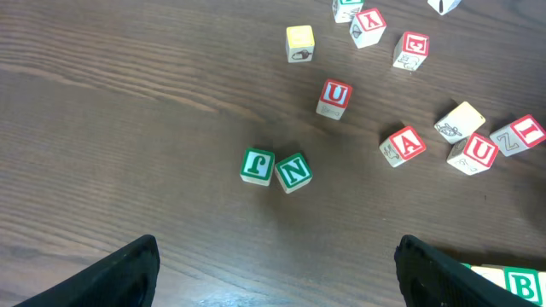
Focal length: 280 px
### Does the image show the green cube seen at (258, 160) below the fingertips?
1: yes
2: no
2: no

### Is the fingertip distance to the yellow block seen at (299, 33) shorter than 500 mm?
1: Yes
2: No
1: Yes

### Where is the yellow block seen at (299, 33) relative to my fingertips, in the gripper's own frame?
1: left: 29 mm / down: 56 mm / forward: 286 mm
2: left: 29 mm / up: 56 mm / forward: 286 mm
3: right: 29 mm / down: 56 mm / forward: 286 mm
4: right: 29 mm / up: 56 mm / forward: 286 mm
4: right: 29 mm / up: 56 mm / forward: 286 mm

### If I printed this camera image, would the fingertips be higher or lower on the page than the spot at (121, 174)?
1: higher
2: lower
2: lower

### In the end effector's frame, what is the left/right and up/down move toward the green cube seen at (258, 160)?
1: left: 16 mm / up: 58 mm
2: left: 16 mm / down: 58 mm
2: left: 16 mm / down: 58 mm

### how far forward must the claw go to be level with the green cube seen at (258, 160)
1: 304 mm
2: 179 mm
2: 179 mm

